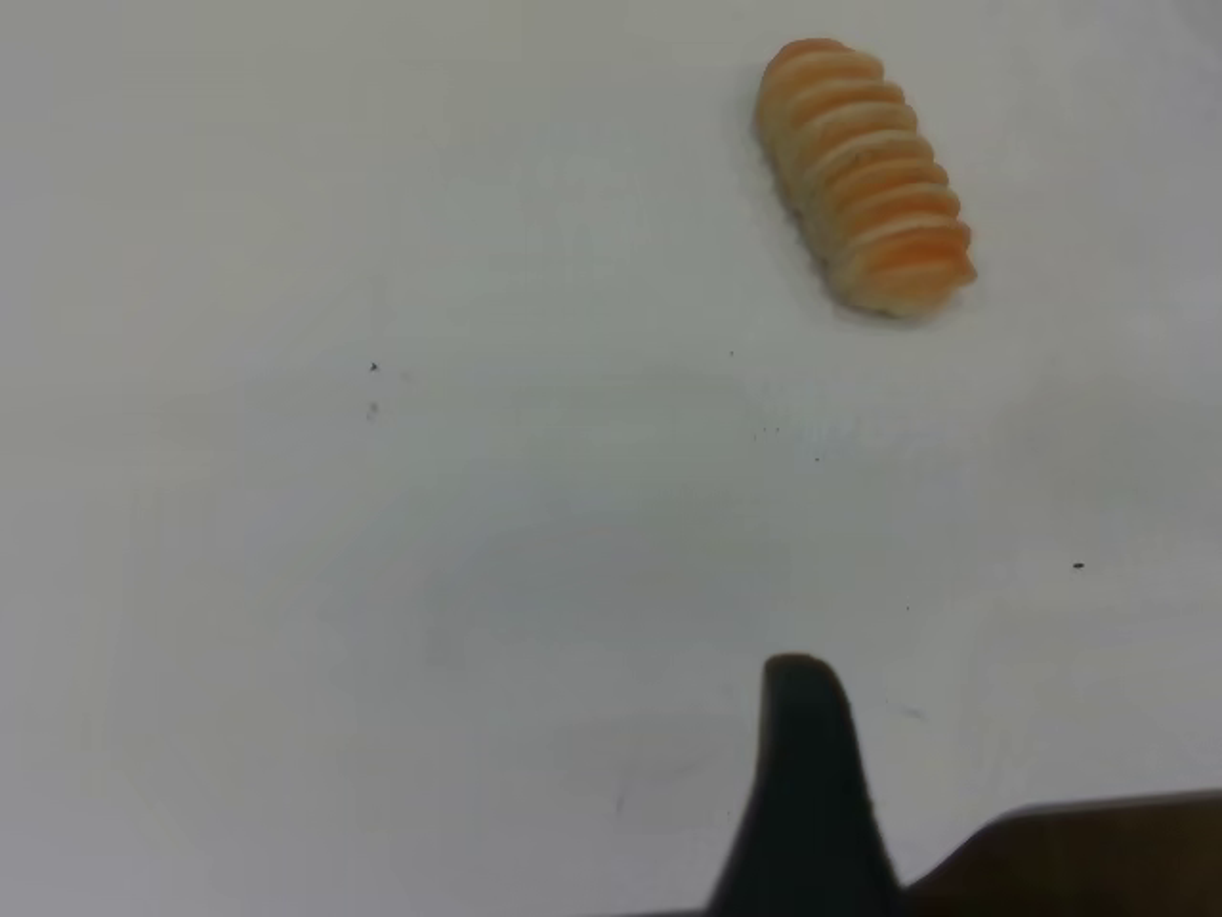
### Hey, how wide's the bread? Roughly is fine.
6 cm

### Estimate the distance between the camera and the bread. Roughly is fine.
49 cm

